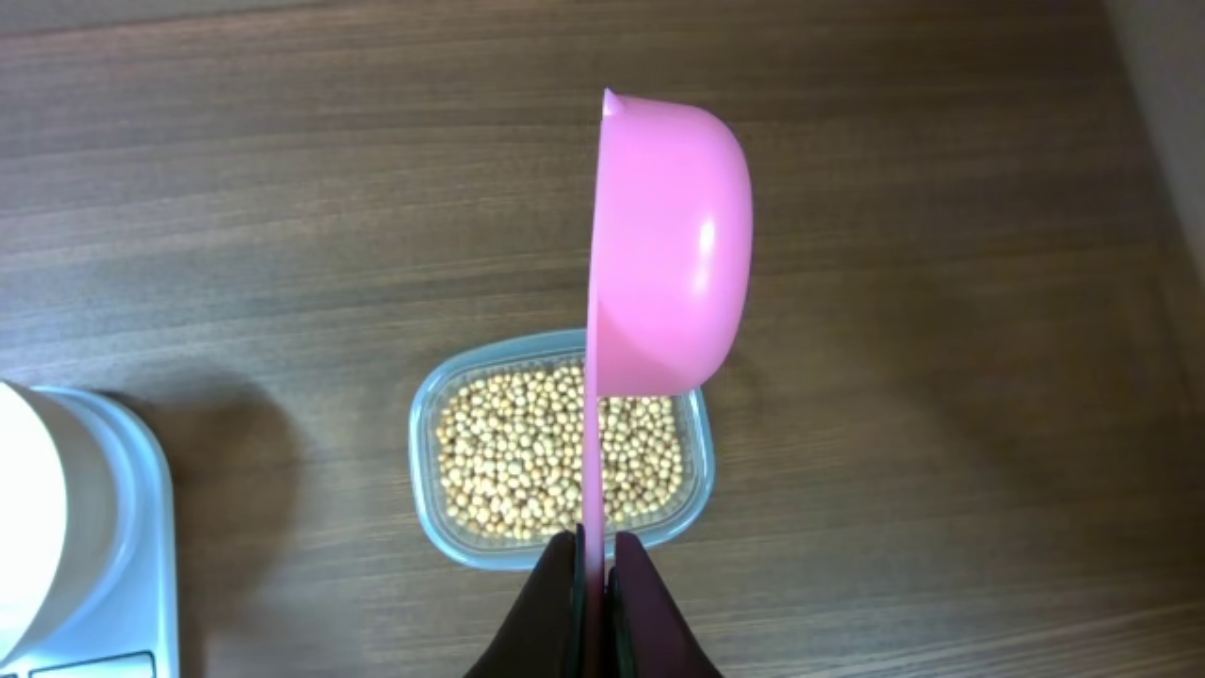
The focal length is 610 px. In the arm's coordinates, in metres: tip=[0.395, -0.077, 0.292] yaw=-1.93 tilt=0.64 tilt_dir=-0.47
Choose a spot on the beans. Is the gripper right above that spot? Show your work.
Beans: pixel (548, 443)
Going straight down, the gripper lands at: (561, 494)
Gap right in the picture ≈ -0.007 m
Gap up in the picture ≈ 0.028 m
Picture right, in the arm's axes = (cos(yaw), sin(yaw)) = (cos(-1.93), sin(-1.93)) = (-0.352, -0.936)
Picture up, in the arm's axes = (-sin(yaw), cos(yaw)) = (0.936, -0.352)
Move = gap right · picture right + gap up · picture up = -0.007 · (-0.352, -0.936) + 0.028 · (0.936, -0.352) = (0.029, -0.003) m
New position = tip + move = (0.395, -0.077) + (0.029, -0.003) = (0.424, -0.080) m
Length of the move = √(0.029² + (-0.003)²) = 0.029 m
Lined up (within 0.02 m)? 0.029 ≥ 0.02, so no
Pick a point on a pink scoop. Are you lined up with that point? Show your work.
Pink scoop: pixel (669, 243)
Going straight down, the gripper lands at: (561, 494)
Gap right in the picture ≈ 0.013 m
Gap up in the picture ≈ 0.055 m
Picture right, in the arm's axes = (cos(yaw), sin(yaw)) = (cos(-1.93), sin(-1.93)) = (-0.352, -0.936)
Picture up, in the arm's axes = (-sin(yaw), cos(yaw)) = (0.936, -0.352)
Move = gap right · picture right + gap up · picture up = 0.013 · (-0.352, -0.936) + 0.055 · (0.936, -0.352) = (0.047, -0.032) m
New position = tip + move = (0.395, -0.077) + (0.047, -0.032) = (0.442, -0.109) m
Length of the move = √(0.047² + (-0.032)²) = 0.057 m
Lined up (within 0.02 m)? 0.057 ≥ 0.02, so no
